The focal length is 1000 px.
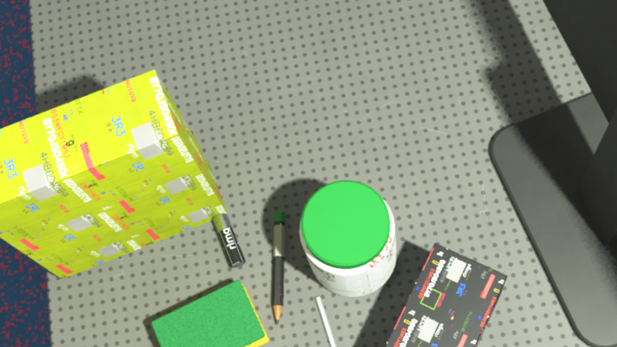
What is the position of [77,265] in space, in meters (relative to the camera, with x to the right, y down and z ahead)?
(-0.211, 0.084, 0.911)

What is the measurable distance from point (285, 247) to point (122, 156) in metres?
0.228

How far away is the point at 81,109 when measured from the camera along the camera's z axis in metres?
0.754

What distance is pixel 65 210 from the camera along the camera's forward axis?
0.791 m

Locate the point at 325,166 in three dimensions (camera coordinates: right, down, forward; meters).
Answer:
(0.017, -0.007, 0.940)

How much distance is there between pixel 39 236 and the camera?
32.26 inches

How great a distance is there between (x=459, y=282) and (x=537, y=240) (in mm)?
110

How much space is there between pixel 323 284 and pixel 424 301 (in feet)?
0.356

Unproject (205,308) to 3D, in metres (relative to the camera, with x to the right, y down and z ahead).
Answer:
(-0.091, 0.119, 0.877)

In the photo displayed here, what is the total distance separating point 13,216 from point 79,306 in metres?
0.179

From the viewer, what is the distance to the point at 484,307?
0.809m

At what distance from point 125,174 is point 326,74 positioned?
27.4 cm

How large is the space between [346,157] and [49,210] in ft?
0.954

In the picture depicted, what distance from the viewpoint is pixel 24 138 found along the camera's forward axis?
751 millimetres

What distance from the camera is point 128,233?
885mm

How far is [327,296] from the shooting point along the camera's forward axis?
0.899 m

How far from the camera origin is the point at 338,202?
0.812 meters

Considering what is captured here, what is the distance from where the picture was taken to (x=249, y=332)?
86.5 centimetres
